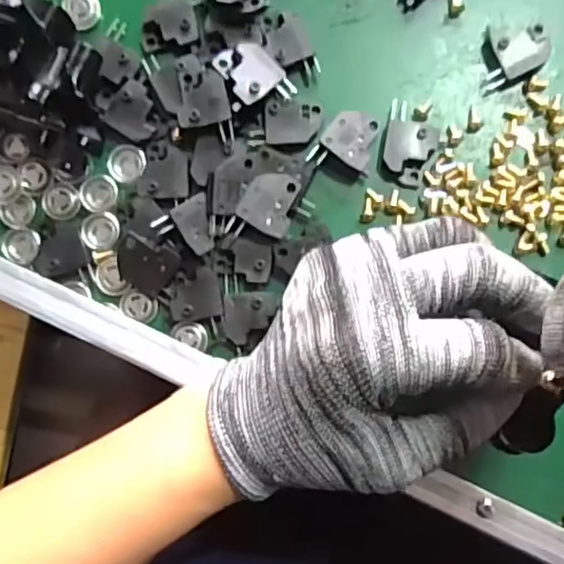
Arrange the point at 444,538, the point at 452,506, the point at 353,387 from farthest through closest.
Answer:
the point at 444,538 > the point at 452,506 > the point at 353,387

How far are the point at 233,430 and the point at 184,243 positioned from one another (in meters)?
0.101

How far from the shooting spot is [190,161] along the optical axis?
31.0 centimetres

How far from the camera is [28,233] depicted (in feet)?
1.037

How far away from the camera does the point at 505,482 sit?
0.300 metres

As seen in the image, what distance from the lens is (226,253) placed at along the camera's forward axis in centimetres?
30.7

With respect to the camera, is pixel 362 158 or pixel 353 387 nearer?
pixel 353 387

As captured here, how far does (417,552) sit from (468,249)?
9.72 inches

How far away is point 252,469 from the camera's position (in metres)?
0.238

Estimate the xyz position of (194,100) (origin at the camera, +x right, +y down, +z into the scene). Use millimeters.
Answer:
(-40, -83, 300)

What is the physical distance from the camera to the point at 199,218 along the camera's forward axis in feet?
0.993

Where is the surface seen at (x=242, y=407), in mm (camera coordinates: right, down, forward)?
(-15, 47, 239)

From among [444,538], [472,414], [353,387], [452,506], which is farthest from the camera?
[444,538]

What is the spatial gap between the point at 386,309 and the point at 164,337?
134mm

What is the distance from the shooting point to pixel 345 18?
320 mm

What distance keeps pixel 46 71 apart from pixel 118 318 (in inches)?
4.51

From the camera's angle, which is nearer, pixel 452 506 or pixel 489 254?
pixel 489 254

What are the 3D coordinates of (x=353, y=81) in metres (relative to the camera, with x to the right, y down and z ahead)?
(0.034, -0.096, 0.315)

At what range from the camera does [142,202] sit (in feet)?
1.014

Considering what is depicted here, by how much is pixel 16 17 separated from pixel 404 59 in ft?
0.575

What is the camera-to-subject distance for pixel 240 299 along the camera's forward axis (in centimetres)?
30.4

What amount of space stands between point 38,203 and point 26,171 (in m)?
0.016

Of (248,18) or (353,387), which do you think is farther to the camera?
(248,18)
